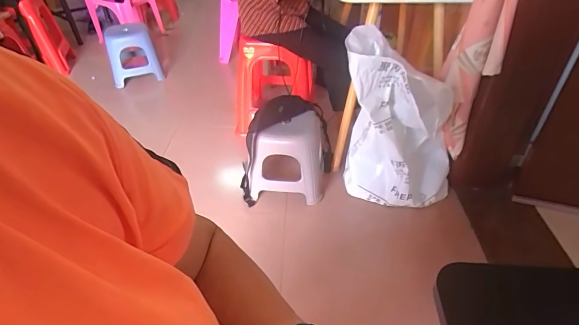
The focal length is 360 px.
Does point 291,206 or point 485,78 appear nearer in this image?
point 485,78

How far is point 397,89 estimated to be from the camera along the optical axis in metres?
1.237

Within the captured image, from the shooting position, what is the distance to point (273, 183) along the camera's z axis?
4.566 ft

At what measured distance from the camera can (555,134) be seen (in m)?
1.315

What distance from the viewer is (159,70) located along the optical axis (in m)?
2.156

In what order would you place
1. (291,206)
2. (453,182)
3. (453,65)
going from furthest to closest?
(453,182) → (291,206) → (453,65)

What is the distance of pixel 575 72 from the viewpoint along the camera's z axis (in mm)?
1153

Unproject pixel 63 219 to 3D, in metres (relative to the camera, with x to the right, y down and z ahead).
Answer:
(-0.115, 0.029, 0.182)

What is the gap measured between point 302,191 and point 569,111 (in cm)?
98.8

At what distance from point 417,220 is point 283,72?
3.808ft

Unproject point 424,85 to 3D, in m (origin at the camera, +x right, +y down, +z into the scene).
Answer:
(0.441, -0.250, 1.162)

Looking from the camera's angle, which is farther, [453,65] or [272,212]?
[272,212]

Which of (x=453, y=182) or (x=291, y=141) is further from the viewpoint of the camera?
(x=453, y=182)

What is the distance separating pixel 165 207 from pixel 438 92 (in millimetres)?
1103

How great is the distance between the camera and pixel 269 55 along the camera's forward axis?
1561 millimetres

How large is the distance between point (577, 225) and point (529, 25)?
0.854 m

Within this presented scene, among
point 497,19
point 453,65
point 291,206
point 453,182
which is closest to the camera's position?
point 497,19

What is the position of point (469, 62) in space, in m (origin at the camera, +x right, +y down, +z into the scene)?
(0.603, -0.336, 1.193)

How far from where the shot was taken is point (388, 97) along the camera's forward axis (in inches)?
49.80

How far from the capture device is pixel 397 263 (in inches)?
48.26

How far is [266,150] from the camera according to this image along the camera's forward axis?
130.9 cm

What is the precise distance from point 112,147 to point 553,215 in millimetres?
1735

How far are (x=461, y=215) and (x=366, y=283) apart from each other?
0.424 meters
